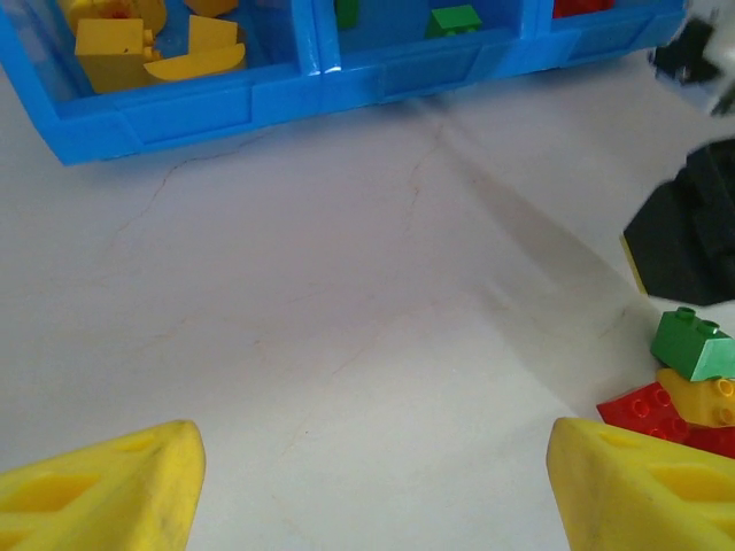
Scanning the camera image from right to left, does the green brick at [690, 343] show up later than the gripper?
no
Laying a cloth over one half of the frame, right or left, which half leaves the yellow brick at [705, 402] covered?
right
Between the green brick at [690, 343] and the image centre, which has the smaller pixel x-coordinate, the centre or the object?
the centre
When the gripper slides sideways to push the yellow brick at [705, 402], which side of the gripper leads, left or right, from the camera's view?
right
